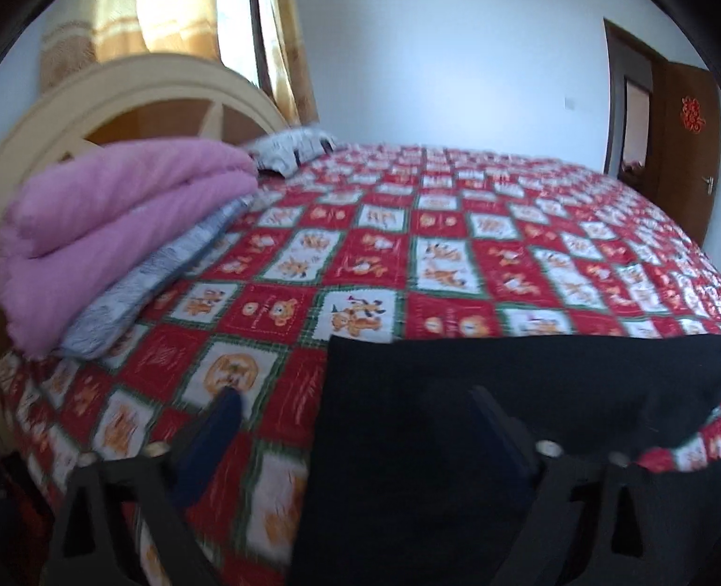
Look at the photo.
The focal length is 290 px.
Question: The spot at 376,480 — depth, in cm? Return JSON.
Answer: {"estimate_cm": 15.0}

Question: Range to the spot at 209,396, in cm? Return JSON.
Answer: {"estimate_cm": 21.1}

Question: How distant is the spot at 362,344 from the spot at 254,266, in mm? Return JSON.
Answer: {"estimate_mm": 225}

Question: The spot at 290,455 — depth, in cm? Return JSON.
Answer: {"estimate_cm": 17.3}

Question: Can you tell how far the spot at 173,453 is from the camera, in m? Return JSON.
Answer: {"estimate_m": 0.060}

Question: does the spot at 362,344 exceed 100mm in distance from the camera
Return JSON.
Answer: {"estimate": true}

